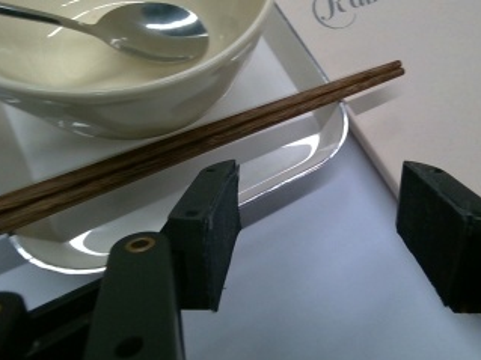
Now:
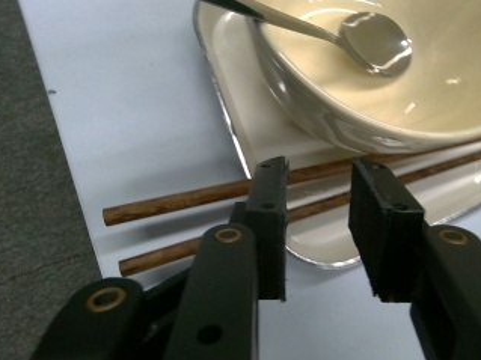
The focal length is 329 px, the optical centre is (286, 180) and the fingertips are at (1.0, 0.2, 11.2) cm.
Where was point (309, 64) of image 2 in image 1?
[88, 61]
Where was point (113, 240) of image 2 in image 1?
out of view
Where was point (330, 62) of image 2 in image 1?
[114, 58]
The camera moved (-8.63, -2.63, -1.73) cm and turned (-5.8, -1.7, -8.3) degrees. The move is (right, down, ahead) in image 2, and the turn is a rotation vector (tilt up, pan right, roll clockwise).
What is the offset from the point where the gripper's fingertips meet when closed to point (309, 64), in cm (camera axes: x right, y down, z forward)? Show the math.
Same point in image 1: (88, 61)
Lens distortion: small
With the camera's turn undone = (88, 61) rotated by (5.8, 1.7, 8.3) degrees = (114, -4)
Disparity in x = 114 − 309 = -195 px
Pixels from centre = 114 − 286 = -172 px
Depth = (focal length × move right − pixels from centre × move ahead) / disparity = (329 × (-8.63) − (-172) × (-1.73)) / (-195) = (-2839.27 − 297.56) / (-195) = -3136.83 / (-195) = 16.1 cm
Right of the camera = (x − centre x) × depth / focal length = (309 − 286) × 16.1 / 329 = 1.1 cm
Down from the camera = (y − centre y) × depth / focal length = (64 − 180) × 16.1 / 329 = -5.7 cm
From the fingertips = (right, down, depth) − fingertips = (1.1, -5.7, 16.1) − (1.0, 0.2, 11.2) = (0.1, -5.9, 4.9) cm
If I closed now, would that point be between the fingertips? no
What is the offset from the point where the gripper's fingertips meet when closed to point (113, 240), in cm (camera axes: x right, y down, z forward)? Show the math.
Same point in image 1: out of view, so can't triangulate
Depth by eye ≈ 14.0 cm
Right of the camera = (x − centre x) × depth / focal length = (113 − 286) × 14.0 / 329 = -7.4 cm
Down from the camera = (y − centre y) × depth / focal length = (240 − 180) × 14.0 / 329 = 2.6 cm
From the fingertips = (right, down, depth) − fingertips = (-7.4, 2.6, 14.0) − (1.0, 0.2, 11.2) = (-8.4, 2.4, 2.8) cm
If I closed now, would that point be between the fingertips? no
